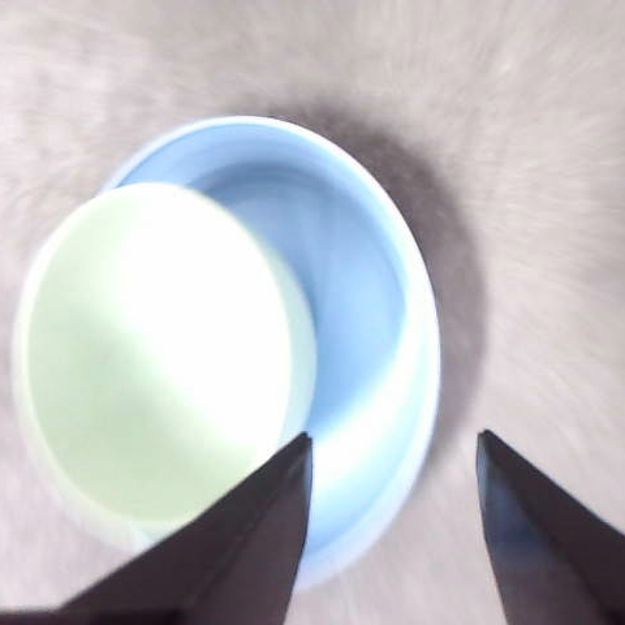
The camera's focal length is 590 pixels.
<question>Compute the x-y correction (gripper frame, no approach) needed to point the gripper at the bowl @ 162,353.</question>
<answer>10.5 cm to the left, 4.3 cm down</answer>
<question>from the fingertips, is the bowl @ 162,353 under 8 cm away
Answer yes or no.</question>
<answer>no</answer>
